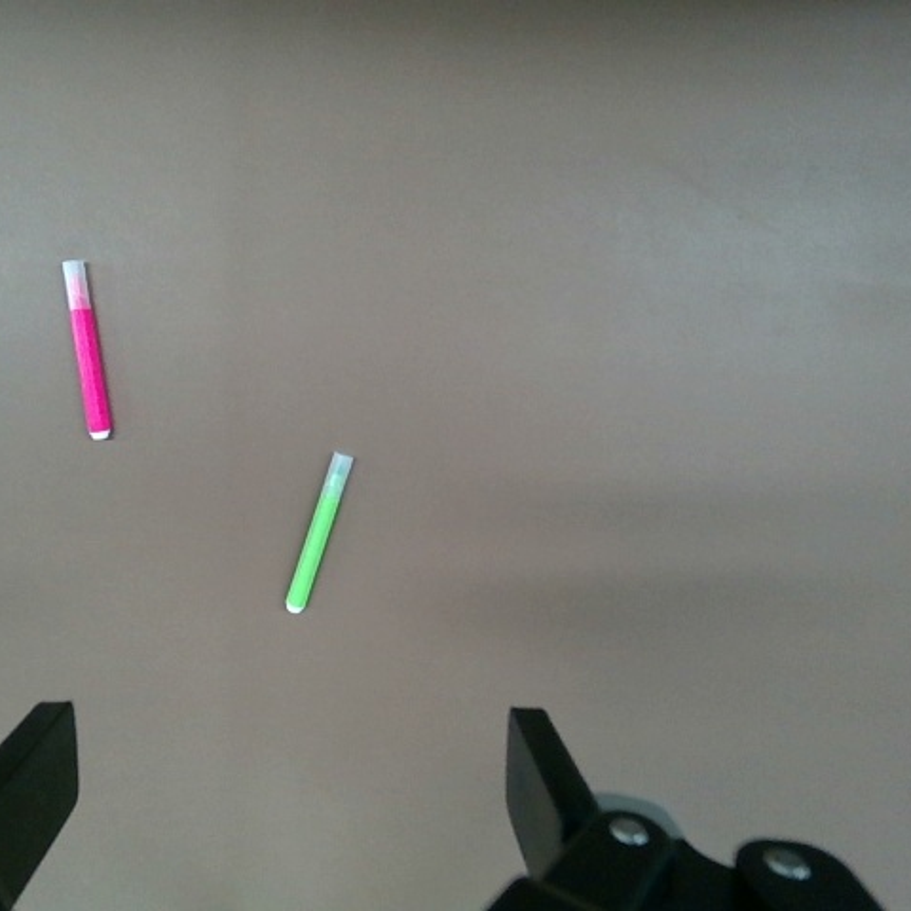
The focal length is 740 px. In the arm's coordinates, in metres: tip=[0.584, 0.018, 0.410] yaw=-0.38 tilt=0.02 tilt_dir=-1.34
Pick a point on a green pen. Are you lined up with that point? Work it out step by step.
Green pen: at (340, 464)
Where the gripper would land: (323, 466)
Gap right in the image ~ 0.013 m
Gap up in the image ~ 0.002 m
Image right, in the arm's axes = (cos(yaw), sin(yaw)) = (cos(-0.38), sin(-0.38)) = (0.929, -0.371)
Image up, in the arm's axes = (-sin(yaw), cos(yaw)) = (0.371, 0.929)
Move = gap right * image right + gap up * image up = 0.013 * (0.929, -0.371) + 0.002 * (0.371, 0.929) = (0.013, -0.003) m
Goal = tip + move = (0.584, 0.018) + (0.013, -0.003) = (0.597, 0.015) m
Length of the move = sqrt(0.013**2 + (-0.003)**2) = 0.013 m
Lined up (within 0.02 m)? 0.013 < 0.02, so yes
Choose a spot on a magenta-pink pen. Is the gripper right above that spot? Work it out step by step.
Magenta-pink pen: at (97, 409)
Where the gripper would land: (323, 466)
Gap right in the image ~ -0.170 m
Gap up in the image ~ 0.048 m
Image right, in the arm's axes = (cos(yaw), sin(yaw)) = (cos(-0.38), sin(-0.38)) = (0.929, -0.371)
Image up, in the arm's axes = (-sin(yaw), cos(yaw)) = (0.371, 0.929)
Move = gap right * image right + gap up * image up = -0.170 * (0.929, -0.371) + 0.048 * (0.371, 0.929) = (-0.140, 0.108) m
Goal = tip + move = (0.584, 0.018) + (-0.140, 0.108) = (0.444, 0.126) m
Length of the move = sqrt((-0.140)**2 + 0.108**2) = 0.177 m
Lined up (within 0.02 m)? 0.177 >= 0.02, so no
